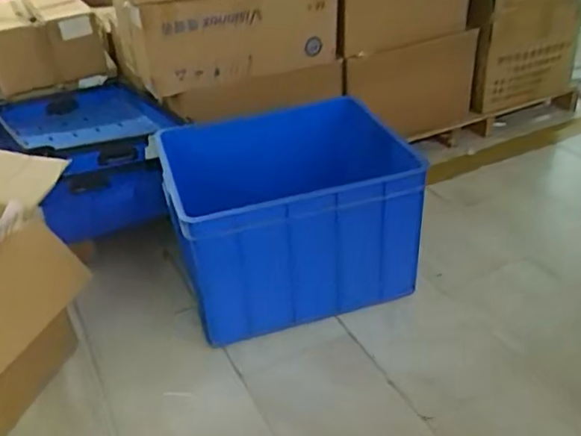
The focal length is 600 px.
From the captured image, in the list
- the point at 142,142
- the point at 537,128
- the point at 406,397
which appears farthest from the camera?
the point at 537,128

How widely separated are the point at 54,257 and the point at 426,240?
3.545 ft

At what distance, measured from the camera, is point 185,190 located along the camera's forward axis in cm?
170.6

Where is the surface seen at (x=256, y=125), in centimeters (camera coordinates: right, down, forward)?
(-9.8, -26.7, 172.4)

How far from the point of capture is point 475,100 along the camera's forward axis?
231.0 cm

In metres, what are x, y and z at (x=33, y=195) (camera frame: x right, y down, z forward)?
(-0.692, -0.059, 1.600)

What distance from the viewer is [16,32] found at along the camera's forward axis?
7.483 ft

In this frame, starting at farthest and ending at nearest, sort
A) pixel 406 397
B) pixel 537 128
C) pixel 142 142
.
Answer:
pixel 537 128, pixel 142 142, pixel 406 397

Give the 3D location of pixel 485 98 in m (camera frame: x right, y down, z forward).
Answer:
(0.775, -0.475, 2.372)

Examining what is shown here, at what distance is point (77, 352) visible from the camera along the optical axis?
1.542m

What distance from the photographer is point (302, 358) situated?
1524 mm

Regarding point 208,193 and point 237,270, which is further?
point 208,193

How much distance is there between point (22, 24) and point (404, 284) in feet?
5.830

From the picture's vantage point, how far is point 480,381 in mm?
1384

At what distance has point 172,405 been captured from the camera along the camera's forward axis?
1.445 meters

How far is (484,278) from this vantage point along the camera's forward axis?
1.759 meters

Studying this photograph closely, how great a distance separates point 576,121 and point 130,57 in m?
1.820

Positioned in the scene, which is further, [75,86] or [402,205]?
[75,86]

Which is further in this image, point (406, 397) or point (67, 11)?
point (67, 11)

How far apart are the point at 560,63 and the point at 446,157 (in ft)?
1.884

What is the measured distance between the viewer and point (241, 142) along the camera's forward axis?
1723 millimetres

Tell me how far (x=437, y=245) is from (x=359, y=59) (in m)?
0.726

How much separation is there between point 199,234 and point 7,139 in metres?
0.906
